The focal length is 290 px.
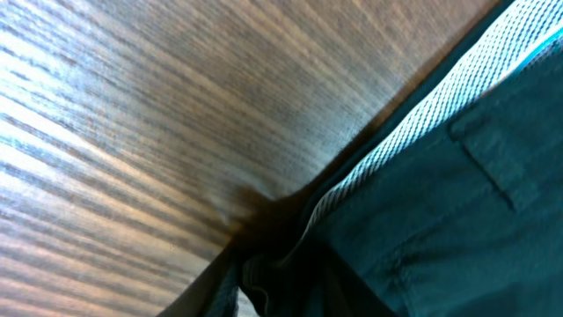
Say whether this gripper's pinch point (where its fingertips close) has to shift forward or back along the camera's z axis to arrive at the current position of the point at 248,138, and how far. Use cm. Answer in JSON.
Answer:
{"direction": "back", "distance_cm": 1.8}

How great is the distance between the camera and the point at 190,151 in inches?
2.95

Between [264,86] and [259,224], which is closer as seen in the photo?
[264,86]

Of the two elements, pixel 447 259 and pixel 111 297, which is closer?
pixel 111 297

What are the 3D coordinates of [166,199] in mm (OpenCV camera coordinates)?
(-32, 11, 80)

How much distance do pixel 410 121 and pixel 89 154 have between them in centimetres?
8.8

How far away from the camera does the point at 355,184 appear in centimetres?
9.1

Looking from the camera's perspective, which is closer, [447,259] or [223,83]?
[223,83]

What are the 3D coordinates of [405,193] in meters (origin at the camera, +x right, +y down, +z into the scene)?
(0.041, 0.011, 0.096)

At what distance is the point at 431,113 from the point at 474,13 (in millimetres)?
29

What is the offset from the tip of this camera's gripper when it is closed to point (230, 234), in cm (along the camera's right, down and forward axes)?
(-1.6, -1.0, -0.4)

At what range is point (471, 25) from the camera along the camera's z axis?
0.08 m

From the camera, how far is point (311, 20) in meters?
0.07

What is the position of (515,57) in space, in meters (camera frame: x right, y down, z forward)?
(0.071, -0.031, 0.086)

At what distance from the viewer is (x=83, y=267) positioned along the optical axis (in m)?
0.08

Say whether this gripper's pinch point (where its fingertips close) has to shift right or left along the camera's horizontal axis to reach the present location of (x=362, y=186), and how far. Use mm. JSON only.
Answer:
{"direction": "right", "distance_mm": 27}

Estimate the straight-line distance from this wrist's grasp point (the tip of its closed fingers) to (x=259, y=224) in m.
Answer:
0.01

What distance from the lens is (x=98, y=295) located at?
8.9 cm

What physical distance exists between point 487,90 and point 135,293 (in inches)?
5.13

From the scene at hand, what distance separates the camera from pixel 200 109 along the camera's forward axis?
2.77 inches

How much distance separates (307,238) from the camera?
9.4 cm

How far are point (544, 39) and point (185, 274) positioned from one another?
5.32 inches

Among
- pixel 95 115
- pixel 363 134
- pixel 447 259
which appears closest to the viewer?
pixel 95 115

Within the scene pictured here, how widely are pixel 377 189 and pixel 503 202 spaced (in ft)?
0.19

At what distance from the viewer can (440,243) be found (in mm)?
109

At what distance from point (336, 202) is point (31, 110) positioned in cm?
8.2

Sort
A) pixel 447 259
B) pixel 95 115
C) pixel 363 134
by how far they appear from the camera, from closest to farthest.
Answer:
pixel 95 115 → pixel 363 134 → pixel 447 259
